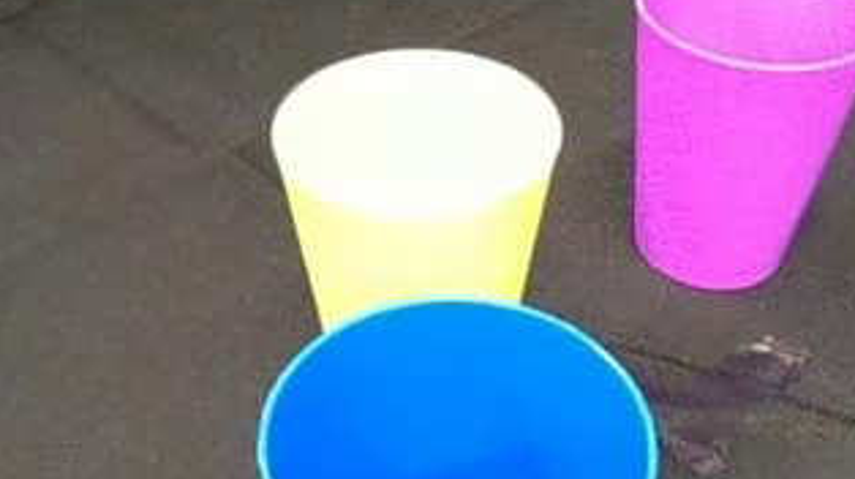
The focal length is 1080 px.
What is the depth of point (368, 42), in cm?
42.8
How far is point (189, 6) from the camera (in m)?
0.452
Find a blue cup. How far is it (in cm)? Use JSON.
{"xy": [456, 447], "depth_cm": 21.5}
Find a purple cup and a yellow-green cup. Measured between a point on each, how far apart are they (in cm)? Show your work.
Purple cup: pixel (747, 170), depth ≈ 27.7 cm
Yellow-green cup: pixel (415, 153), depth ≈ 26.2 cm
Offset across the image ≈ 8.6 cm
Depth offset = 27.7 − 26.2 = 1.5 cm
Straight-line distance = √(offset across the image² + depth offset²) = √(8.6² + 1.5²) = 8.7 cm
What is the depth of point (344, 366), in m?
0.195
